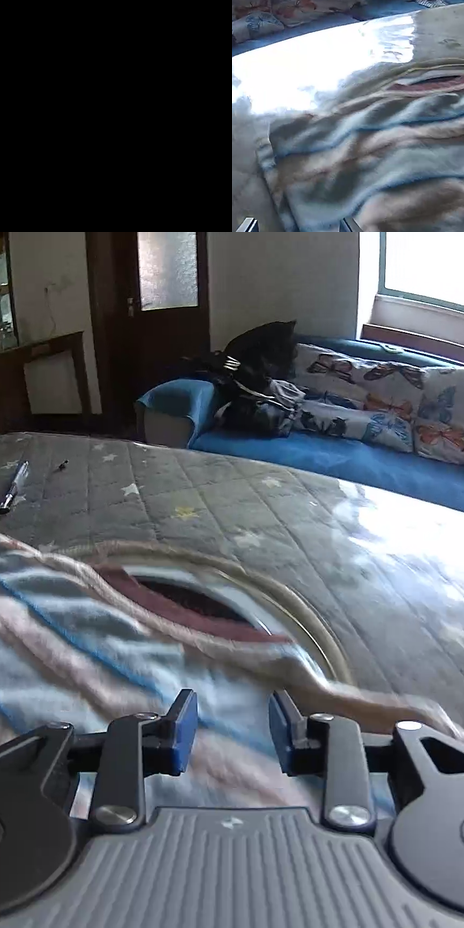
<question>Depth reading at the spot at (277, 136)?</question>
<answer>24.8 cm</answer>
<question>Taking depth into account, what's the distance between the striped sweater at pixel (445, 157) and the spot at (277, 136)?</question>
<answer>13.2 cm</answer>
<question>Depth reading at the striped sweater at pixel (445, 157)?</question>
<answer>22.4 cm</answer>
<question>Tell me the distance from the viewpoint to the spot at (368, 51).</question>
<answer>43.6 cm</answer>
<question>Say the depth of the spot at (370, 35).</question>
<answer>48.4 cm</answer>
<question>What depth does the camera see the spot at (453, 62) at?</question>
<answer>38.7 cm</answer>
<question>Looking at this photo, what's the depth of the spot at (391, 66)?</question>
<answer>39.0 cm</answer>
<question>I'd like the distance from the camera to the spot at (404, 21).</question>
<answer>53.3 cm</answer>
